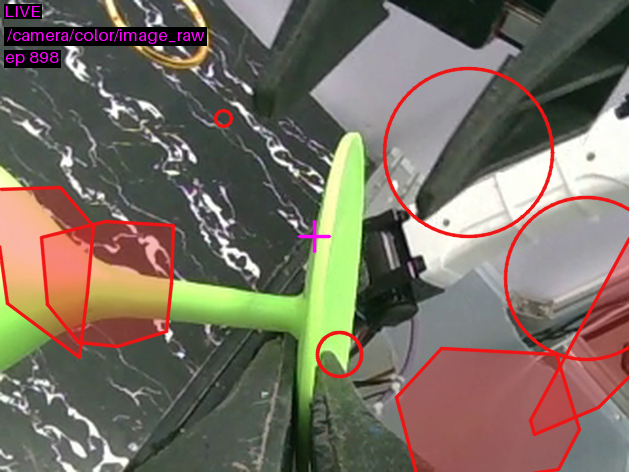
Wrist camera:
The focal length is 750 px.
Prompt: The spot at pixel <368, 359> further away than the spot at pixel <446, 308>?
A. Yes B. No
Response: B

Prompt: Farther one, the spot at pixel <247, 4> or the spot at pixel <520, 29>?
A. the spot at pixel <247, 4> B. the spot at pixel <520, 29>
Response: A

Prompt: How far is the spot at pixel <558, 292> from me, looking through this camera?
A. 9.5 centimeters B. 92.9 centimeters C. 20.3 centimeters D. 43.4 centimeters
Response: B

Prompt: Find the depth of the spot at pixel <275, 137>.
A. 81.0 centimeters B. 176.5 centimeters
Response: A

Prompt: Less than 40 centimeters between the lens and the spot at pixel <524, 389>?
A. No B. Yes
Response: A

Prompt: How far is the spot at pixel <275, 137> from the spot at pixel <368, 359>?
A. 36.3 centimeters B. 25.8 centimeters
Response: B

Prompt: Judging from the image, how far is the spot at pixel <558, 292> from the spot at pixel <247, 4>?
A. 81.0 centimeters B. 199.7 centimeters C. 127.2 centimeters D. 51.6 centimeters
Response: D

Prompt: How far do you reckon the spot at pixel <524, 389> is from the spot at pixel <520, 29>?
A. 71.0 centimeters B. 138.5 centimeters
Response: A

